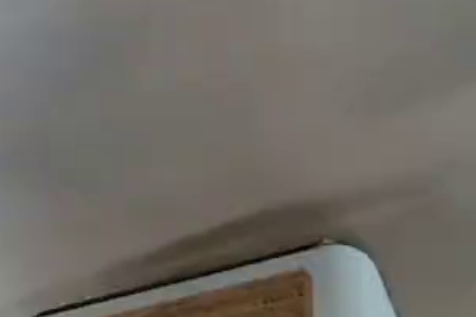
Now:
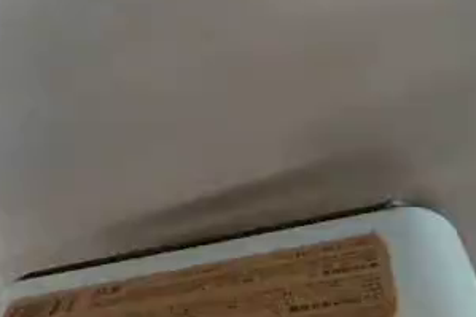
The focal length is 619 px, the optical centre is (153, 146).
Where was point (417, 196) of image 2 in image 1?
[342, 235]
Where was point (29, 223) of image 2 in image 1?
[41, 268]
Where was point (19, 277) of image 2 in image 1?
[34, 316]
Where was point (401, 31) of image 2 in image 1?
[313, 112]
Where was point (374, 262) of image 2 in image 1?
[301, 291]
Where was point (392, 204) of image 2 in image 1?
[322, 243]
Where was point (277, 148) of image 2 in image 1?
[230, 203]
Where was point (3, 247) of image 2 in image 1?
[22, 288]
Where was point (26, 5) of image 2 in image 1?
[28, 103]
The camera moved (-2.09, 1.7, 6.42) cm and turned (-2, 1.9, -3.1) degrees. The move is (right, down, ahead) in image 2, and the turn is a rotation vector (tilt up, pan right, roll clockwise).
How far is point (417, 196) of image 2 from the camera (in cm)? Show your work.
Match in image 1: (342, 235)
Lens distortion: small
Without the rotation = (342, 235) rotated by (2, -1.9, 3.1) degrees = (315, 222)
Disparity in x = 315 - 417 = -102 px
Pixels from centre = 315 - 153 = 162 px
Depth = (focal length × move right - pixels from centre × move ahead) / disparity = (619 × (-2.09) - 162 × 6.42) / (-102) = (-1293.71 - 1040.04) / (-102) = -2333.75 / (-102) = 22.9 cm
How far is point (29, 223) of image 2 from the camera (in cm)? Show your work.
Match in image 1: (41, 268)
Lens distortion: small
Without the rotation = (41, 268) rotated by (2, -1.9, 3.1) degrees = (15, 240)
Disparity in y = 240 - 223 = 17 px
Pixels from centre = 240 - 146 = 94 px
Depth = (focal length × move down - pixels from centre × move ahead) / disparity = (619 × 1.7 - 94 × 6.42) / 17 = (1052.3 - 603.48) / 17 = 448.82 / 17 = 26.4 cm
